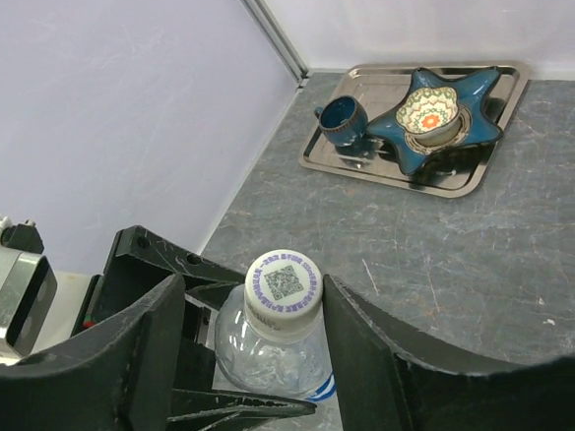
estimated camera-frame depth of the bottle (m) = 0.153
